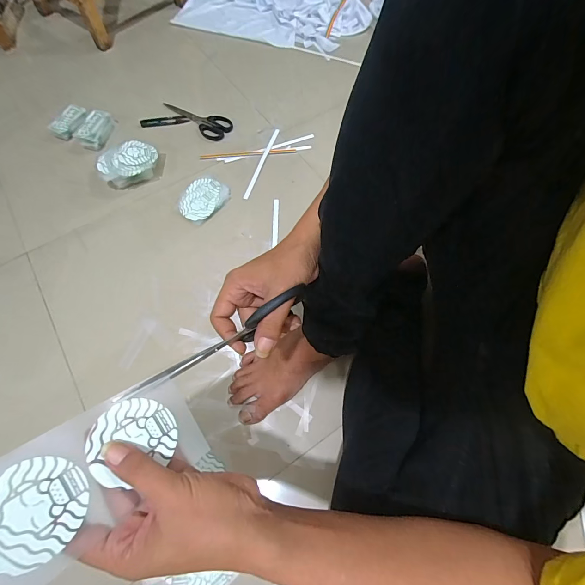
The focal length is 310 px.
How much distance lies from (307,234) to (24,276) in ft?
1.91

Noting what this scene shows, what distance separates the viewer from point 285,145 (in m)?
0.73

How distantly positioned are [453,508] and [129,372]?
482 mm

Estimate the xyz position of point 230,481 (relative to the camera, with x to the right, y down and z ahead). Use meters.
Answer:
(-0.052, 0.158, 0.260)

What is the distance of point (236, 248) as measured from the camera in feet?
2.05

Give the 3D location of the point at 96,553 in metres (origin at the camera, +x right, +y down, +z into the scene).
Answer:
(-0.140, 0.187, 0.223)

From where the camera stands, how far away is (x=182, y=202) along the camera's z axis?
642 millimetres

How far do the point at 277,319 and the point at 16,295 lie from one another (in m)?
0.57

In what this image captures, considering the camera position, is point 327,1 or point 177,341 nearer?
point 177,341

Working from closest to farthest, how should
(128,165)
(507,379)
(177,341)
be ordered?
(507,379), (177,341), (128,165)

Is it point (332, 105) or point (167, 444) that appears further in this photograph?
point (332, 105)

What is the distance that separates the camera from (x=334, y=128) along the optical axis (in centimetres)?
75.2

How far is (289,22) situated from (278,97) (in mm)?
313

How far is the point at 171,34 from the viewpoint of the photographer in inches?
33.62

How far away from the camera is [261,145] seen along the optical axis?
0.73 meters

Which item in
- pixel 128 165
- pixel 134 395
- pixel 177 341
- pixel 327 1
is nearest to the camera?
pixel 134 395

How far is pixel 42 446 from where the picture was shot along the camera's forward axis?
0.777 ft

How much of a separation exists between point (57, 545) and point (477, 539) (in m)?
0.33

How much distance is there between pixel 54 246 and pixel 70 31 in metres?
0.63

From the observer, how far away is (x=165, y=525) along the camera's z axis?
0.731 feet

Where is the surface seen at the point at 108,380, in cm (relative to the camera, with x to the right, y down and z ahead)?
(-29.9, 14.3, 50.7)

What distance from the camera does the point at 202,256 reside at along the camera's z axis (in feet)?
2.00

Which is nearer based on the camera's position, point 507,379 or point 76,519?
point 76,519
